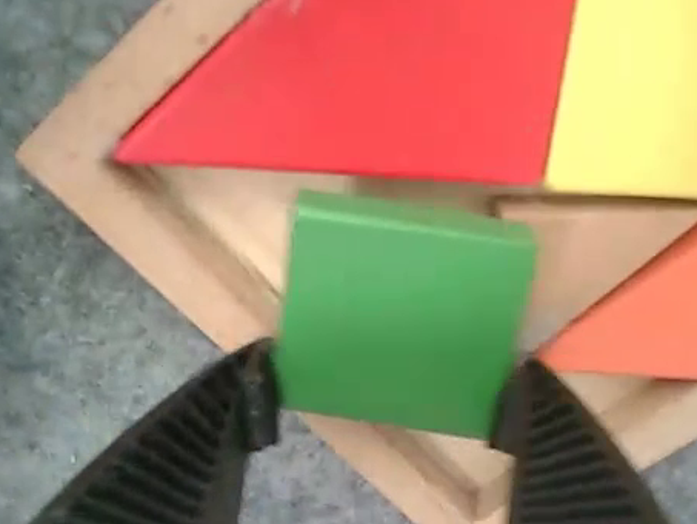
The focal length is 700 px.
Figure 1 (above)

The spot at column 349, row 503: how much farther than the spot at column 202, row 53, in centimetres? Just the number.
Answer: 5.4
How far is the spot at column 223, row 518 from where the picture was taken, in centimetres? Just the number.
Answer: 9.8
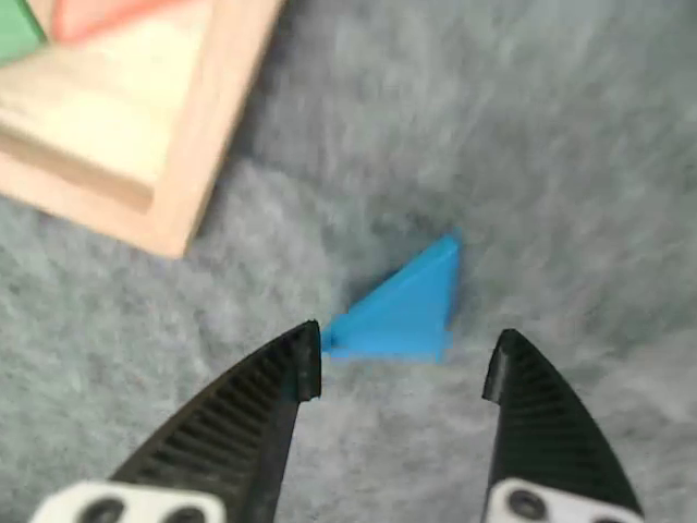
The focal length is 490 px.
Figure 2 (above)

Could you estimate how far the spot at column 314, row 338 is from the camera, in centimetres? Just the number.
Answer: 11.8
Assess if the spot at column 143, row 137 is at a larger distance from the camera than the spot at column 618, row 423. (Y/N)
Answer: N.
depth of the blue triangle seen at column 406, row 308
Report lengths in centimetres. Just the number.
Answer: 12.5
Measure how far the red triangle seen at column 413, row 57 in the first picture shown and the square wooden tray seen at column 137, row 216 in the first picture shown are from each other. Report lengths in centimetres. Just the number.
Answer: 5.4
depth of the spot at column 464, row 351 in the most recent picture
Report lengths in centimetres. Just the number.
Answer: 14.3
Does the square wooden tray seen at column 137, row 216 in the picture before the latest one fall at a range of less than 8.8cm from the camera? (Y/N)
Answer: N.
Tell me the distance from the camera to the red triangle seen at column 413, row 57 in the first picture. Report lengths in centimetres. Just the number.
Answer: 10.8
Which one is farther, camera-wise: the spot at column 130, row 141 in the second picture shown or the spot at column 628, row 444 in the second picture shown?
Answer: spot at column 628, row 444 in the second picture shown
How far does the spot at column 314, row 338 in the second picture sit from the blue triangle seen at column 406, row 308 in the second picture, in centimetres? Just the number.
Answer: 2.5
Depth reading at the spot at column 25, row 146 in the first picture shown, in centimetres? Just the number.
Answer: 11.4
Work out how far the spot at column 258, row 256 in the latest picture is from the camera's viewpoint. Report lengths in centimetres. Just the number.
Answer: 13.0
